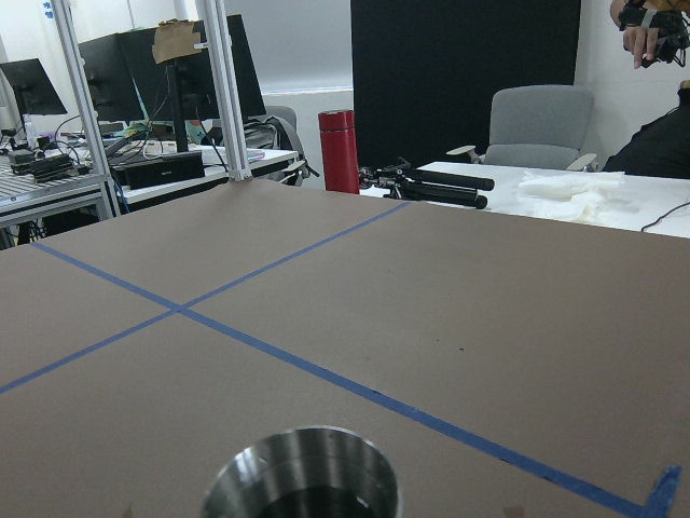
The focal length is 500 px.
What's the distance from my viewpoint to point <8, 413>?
13.9 in.
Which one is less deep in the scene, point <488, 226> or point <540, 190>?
Point <488, 226>.
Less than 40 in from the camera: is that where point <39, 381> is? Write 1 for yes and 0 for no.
1
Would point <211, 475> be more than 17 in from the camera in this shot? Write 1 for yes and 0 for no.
0
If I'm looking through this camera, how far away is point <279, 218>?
28.9 in.
